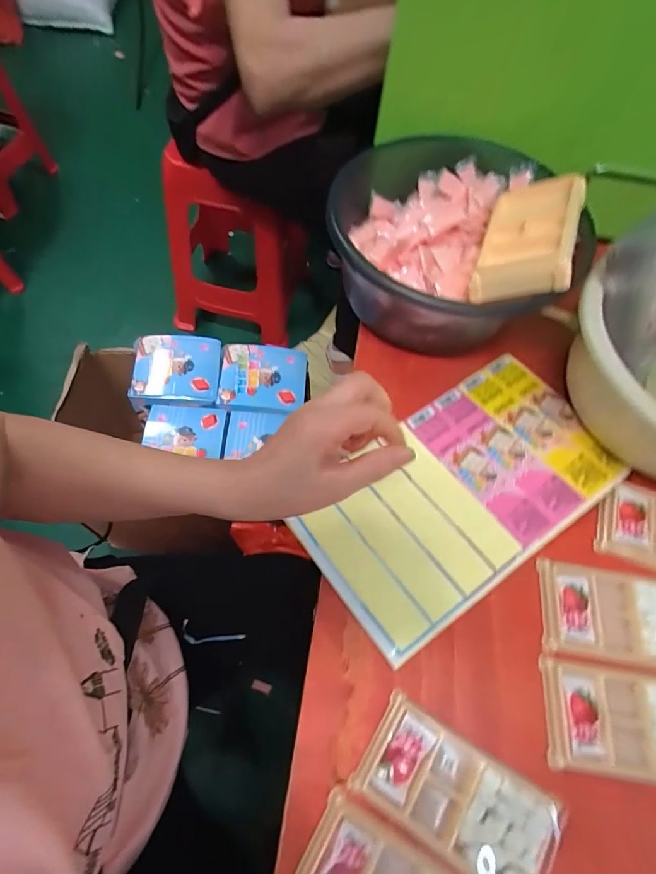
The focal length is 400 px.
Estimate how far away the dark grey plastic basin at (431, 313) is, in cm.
45.4
